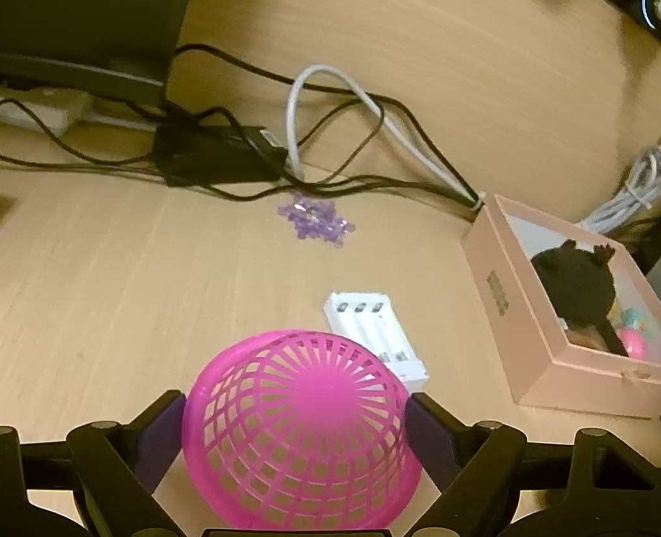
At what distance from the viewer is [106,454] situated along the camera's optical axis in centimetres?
8.1

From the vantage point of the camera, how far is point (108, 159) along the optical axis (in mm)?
369

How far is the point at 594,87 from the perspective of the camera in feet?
1.376

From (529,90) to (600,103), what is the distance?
8.9 cm

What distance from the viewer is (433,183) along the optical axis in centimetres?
49.6

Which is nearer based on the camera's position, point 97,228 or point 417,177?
point 97,228

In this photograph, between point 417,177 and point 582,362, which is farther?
point 417,177

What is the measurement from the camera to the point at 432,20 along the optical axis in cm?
38.5

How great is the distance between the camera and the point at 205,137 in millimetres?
386

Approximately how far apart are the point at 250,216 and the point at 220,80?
142 millimetres

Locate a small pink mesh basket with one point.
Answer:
(300, 433)

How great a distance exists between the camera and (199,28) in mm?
382

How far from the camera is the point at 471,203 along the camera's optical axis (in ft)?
1.631

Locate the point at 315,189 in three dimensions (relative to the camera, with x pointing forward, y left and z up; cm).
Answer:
(43.1, 1.3, 7.1)

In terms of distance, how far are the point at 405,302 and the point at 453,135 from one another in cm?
19.3

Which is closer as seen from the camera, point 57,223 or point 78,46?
point 78,46

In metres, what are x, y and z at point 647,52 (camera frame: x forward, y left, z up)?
(0.387, -0.340, 0.229)

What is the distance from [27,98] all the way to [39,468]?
400 mm
